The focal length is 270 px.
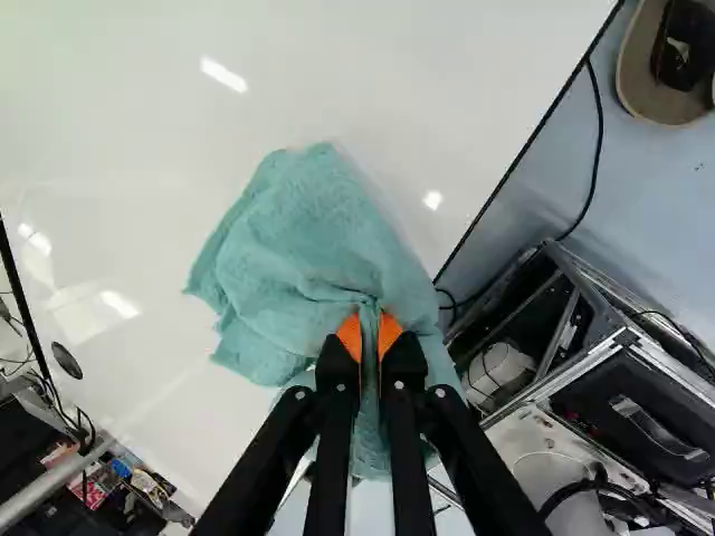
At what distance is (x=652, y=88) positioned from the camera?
0.606 m

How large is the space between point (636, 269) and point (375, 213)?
3.279 ft

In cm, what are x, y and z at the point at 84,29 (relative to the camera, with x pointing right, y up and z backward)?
(-23.1, 20.4, -20.2)

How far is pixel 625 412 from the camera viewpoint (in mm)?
423

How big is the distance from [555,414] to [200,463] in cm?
60.9

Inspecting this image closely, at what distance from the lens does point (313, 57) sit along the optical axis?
0.158m

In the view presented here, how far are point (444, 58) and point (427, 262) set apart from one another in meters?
0.114

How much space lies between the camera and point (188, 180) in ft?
0.737

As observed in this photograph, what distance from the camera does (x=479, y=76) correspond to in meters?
0.136

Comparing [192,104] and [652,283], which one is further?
[652,283]

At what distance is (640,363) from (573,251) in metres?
0.526

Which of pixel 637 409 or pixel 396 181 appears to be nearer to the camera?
pixel 396 181

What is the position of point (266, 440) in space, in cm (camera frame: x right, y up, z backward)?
(-3.9, -6.2, -10.3)

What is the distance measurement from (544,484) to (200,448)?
21.57 inches

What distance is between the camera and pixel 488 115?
142mm

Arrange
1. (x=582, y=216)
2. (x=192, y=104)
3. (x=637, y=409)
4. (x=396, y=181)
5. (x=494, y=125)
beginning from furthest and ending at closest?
(x=582, y=216) > (x=637, y=409) > (x=192, y=104) > (x=396, y=181) > (x=494, y=125)

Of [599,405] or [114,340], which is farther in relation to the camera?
[599,405]

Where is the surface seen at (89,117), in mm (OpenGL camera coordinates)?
(-254, 148, -236)

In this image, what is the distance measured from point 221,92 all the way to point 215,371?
29.3 centimetres

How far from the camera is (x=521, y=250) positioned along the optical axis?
0.869 metres

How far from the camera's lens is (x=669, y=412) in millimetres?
395

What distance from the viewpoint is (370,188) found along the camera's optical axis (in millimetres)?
177

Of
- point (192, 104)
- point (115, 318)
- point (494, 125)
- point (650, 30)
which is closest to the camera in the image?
point (494, 125)
